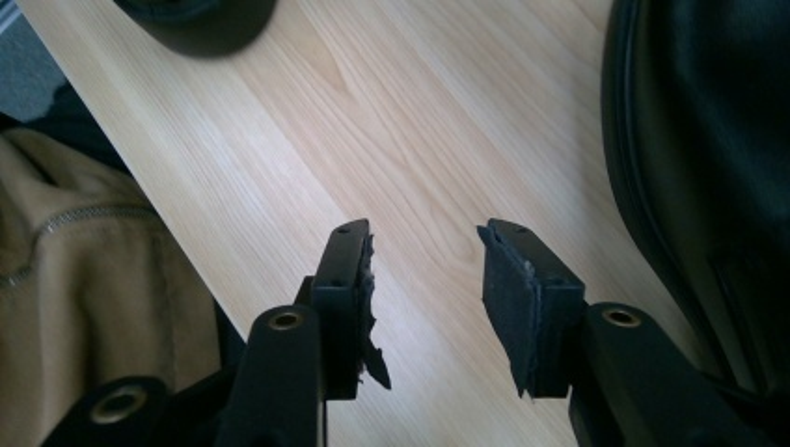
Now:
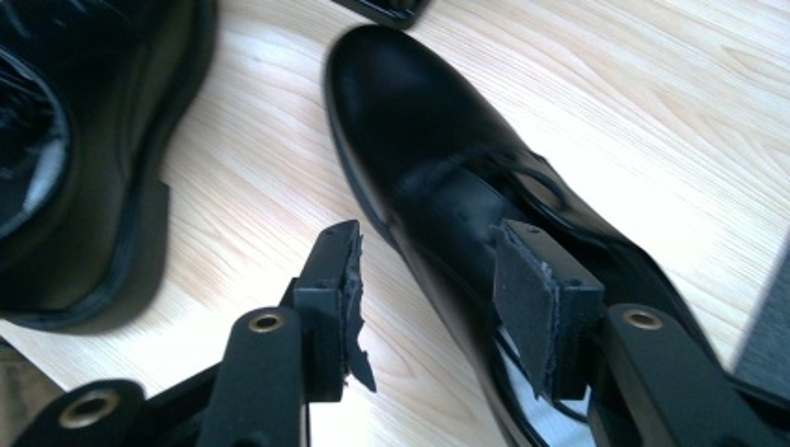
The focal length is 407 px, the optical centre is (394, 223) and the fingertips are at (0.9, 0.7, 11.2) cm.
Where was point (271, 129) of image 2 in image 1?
[504, 33]
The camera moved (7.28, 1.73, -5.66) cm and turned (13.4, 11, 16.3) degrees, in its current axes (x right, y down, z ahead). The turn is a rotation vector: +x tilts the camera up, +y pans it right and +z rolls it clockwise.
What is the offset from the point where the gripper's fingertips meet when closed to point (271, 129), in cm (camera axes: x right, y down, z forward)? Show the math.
In image 1: (504, 33)
Lens distortion: small
Corrected for the turn = (504, 33) rotated by (-13.4, -11, -16.3) degrees = (380, 131)
Shift in x = 380 - 271 = 109 px
Pixels from centre = 380 - 394 = -14 px
Depth = (focal length * move right - pixels from centre * move ahead) / shift = (407 * 7.28 - (-14) * (-5.66)) / 109 = (2962.96 - 79.24) / 109 = 2883.72 / 109 = 26.5 cm
Right of the camera = (x - centre x) * depth / focal length = (271 - 394) * 26.5 / 407 = -8.0 cm
Down from the camera = (y - centre y) * depth / focal length = (129 - 223) * 26.5 / 407 = -6.1 cm
From the fingertips = (right, down, depth) - fingertips = (-8.0, -6.1, 26.5) - (0.9, 0.7, 11.2) = (-8.9, -6.8, 15.3) cm
Between the fingers? no
